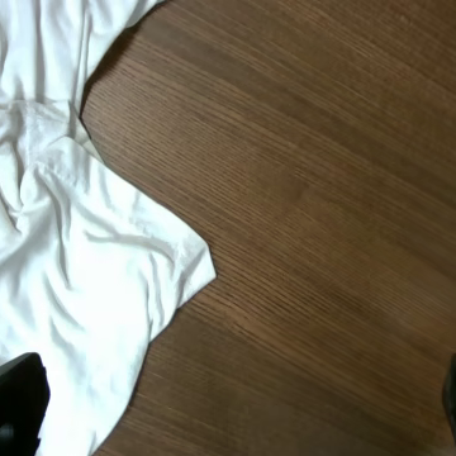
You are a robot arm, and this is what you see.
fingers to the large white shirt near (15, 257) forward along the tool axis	4.6 inches
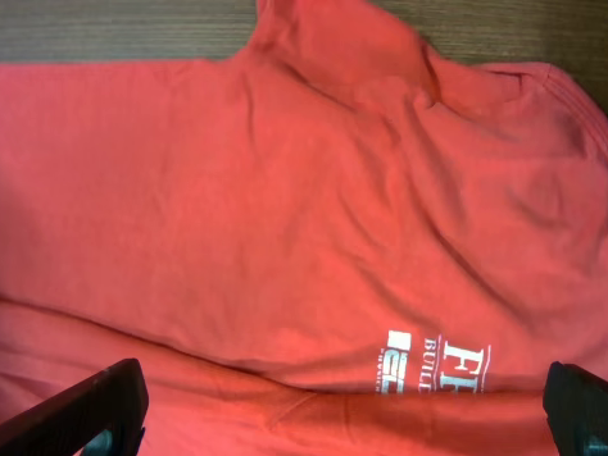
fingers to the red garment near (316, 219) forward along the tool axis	7.2 inches
